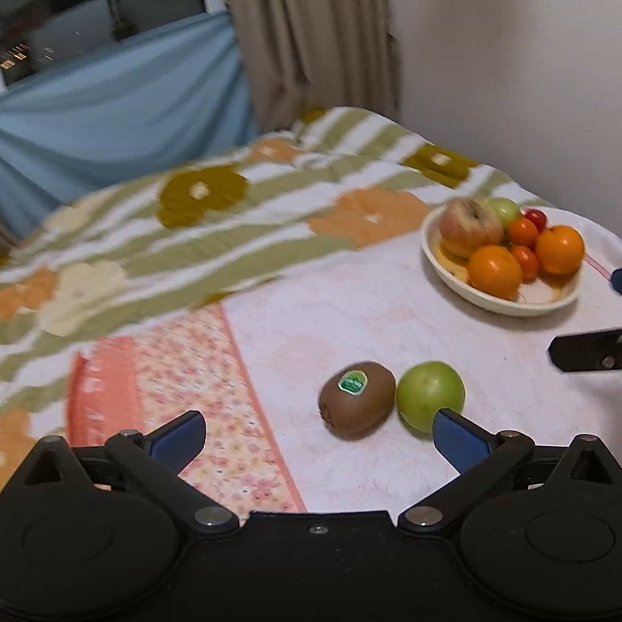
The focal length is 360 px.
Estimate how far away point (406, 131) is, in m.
1.035
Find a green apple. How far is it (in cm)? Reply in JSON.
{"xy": [429, 387], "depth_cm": 24.1}
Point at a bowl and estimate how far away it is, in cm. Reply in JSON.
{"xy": [549, 290], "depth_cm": 34.3}
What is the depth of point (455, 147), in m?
1.195
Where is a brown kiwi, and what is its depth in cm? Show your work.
Position in the image: (358, 396)
Opposite edges: (323, 420), (392, 374)
Size in pixels = √((392 - 323)² + (420 - 374)²) = 83 px
Real size ≈ 6.3 cm
Distance from the camera = focal length · real size / size in pixels = 360 · 6.3 / 83 = 27.3 cm
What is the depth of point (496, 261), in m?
0.314
